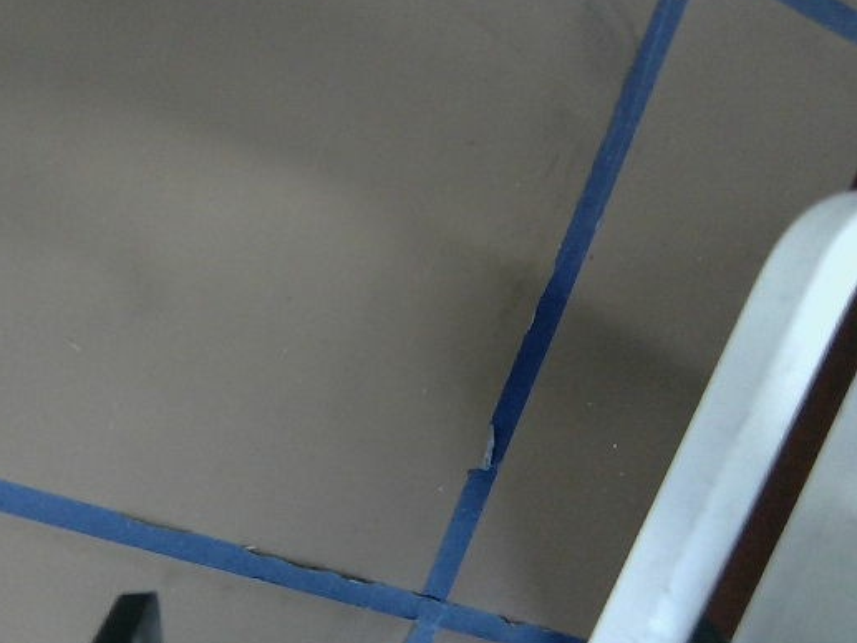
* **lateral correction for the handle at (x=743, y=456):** Right.
